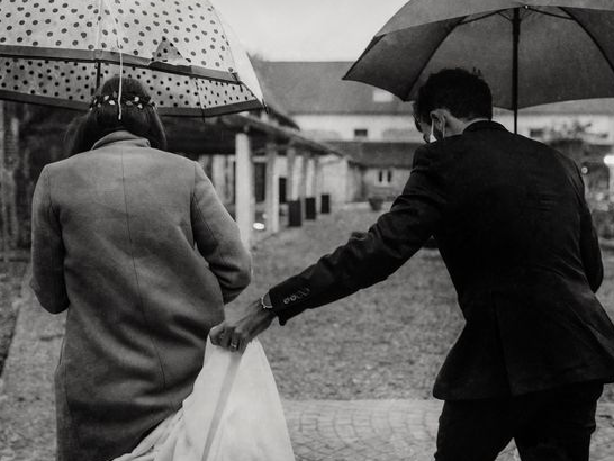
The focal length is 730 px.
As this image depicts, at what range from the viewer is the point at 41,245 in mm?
2257

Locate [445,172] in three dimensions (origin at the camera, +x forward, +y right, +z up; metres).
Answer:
(2.33, 0.44, 0.18)

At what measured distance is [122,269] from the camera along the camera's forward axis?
222 cm

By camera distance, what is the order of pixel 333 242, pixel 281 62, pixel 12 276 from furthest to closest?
pixel 281 62 → pixel 333 242 → pixel 12 276

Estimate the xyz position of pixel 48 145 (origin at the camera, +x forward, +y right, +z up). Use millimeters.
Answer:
(15422, -5384, 1770)

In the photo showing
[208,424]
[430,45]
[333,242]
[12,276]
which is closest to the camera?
[208,424]

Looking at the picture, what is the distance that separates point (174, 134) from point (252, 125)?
206 cm

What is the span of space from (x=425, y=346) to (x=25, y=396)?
13.2 ft

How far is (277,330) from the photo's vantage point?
858cm

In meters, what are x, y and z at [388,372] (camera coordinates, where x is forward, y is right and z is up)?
(6.69, 0.75, -1.30)

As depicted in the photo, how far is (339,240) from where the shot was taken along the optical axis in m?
20.5

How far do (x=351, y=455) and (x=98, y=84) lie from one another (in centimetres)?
259

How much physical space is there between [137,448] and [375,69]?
87.1 inches

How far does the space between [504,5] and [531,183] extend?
764mm

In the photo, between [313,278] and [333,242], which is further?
[333,242]

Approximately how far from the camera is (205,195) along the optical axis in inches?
92.2

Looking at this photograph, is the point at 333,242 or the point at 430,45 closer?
the point at 430,45

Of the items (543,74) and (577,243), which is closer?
(577,243)

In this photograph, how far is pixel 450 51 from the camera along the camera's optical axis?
3.80 meters

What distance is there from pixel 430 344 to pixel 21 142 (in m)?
10.8

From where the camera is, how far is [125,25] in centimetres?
272

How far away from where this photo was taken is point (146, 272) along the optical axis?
7.34 ft

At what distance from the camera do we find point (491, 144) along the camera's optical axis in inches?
93.9
